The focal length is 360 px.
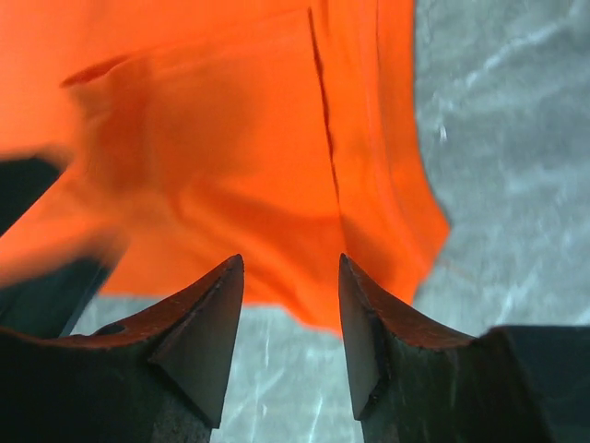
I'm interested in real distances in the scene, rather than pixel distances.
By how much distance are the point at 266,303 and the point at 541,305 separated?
18.3cm

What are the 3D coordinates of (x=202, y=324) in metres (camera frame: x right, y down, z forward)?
(-0.025, 0.026, 0.091)

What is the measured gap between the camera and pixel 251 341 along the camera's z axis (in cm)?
28.6

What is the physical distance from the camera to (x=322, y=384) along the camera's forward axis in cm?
28.9

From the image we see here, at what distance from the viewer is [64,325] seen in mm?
132

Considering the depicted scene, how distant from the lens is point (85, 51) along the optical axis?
8.82 inches

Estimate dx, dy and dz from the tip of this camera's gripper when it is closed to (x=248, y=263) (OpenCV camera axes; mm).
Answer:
(-32, 12, 103)

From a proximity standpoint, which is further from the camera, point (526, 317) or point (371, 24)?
point (526, 317)

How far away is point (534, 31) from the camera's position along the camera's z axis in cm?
18.0

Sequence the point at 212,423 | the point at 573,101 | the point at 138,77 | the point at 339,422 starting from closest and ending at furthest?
the point at 212,423 < the point at 573,101 < the point at 138,77 < the point at 339,422

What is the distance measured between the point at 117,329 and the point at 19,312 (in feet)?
0.23

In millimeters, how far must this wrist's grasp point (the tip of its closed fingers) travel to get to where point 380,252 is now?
99

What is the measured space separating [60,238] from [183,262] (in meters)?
0.10

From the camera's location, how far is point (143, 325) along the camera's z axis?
0.08m

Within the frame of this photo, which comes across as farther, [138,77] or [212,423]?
[138,77]

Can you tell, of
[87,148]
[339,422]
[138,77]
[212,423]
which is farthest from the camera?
[339,422]

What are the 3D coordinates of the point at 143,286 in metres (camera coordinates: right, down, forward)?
(-0.125, 0.053, 0.284)

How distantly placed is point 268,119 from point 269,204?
5.3 centimetres

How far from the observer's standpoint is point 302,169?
0.22m

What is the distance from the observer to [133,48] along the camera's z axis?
0.714 ft

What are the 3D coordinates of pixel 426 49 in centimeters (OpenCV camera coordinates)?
(6.6, -9.1, 19.2)

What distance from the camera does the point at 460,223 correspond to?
0.728ft

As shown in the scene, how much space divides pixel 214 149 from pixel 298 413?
22.9 cm

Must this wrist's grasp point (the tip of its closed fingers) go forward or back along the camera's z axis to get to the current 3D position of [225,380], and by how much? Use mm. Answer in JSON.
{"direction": "back", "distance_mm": 31}

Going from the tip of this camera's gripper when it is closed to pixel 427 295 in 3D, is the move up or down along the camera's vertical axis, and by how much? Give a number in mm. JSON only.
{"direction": "down", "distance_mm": 33}

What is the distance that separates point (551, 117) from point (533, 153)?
0.02 metres

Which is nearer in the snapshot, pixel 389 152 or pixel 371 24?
pixel 371 24
